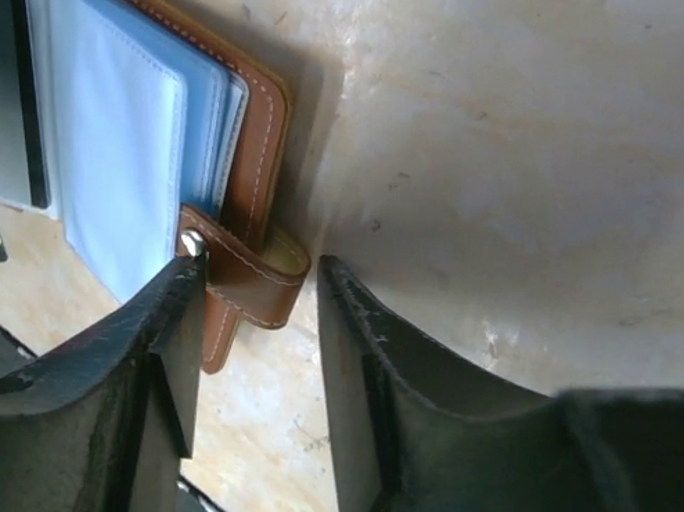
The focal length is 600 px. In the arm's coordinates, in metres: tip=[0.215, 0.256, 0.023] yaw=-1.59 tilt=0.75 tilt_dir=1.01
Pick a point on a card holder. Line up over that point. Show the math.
Card holder: pixel (258, 262)
Spot straight below the gripper: (257, 266)
Error right in the image ≈ 0.004 m
Error up in the image ≈ 0.006 m
Image right, in the arm's axes = (cos(yaw), sin(yaw)) = (cos(-1.59), sin(-1.59)) = (-0.019, -1.000)
Image up, in the arm's axes = (-sin(yaw), cos(yaw)) = (1.000, -0.019)
Move = error right * image right + error up * image up = 0.004 * (-0.019, -1.000) + 0.006 * (1.000, -0.019) = (0.006, -0.004) m
Goal = tip + move = (0.215, 0.256) + (0.006, -0.004) = (0.221, 0.252) m
Distance to move = sqrt(0.006^2 + (-0.004)^2) = 0.007 m
Already lined up (within 0.02 m)? 0.007 < 0.02, so yes
